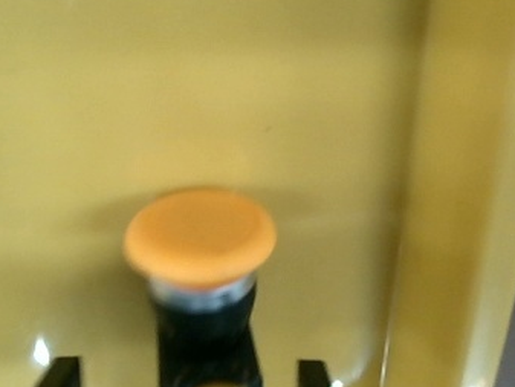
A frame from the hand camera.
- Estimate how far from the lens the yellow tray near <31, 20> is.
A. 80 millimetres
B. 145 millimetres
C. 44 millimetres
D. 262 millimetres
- B
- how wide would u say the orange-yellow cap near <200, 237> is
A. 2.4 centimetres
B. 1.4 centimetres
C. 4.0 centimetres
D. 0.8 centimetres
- C
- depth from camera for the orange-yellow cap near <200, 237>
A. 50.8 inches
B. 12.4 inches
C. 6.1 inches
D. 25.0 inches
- C
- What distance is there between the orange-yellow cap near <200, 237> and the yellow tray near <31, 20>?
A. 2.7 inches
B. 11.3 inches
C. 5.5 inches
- A
